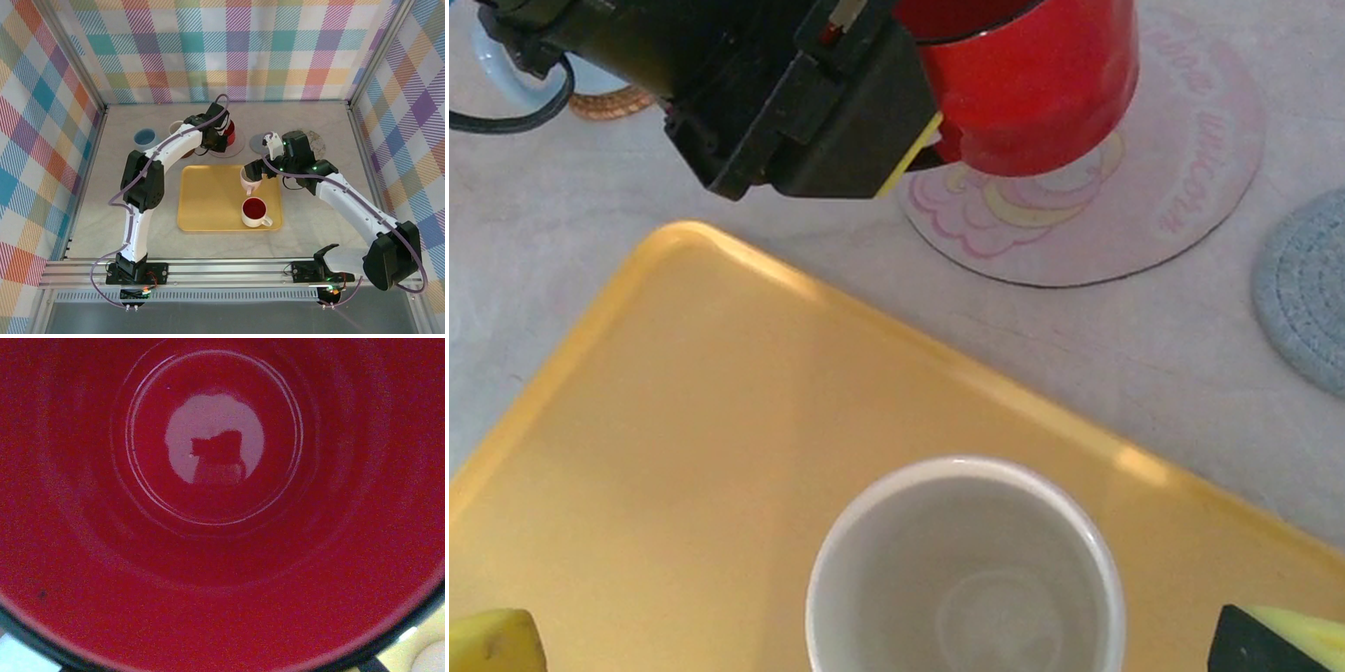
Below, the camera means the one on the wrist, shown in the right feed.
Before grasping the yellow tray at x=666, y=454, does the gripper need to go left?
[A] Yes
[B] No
A
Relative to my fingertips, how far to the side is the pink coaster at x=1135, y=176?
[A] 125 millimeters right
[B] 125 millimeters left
A
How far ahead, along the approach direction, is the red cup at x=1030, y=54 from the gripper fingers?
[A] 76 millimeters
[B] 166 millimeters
B
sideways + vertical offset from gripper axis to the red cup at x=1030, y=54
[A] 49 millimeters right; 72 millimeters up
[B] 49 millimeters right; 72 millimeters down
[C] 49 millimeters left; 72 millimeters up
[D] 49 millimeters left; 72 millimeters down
A
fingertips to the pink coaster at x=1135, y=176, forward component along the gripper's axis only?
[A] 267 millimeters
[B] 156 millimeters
A
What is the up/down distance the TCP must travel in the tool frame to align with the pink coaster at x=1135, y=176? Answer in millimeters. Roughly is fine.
19 millimeters up
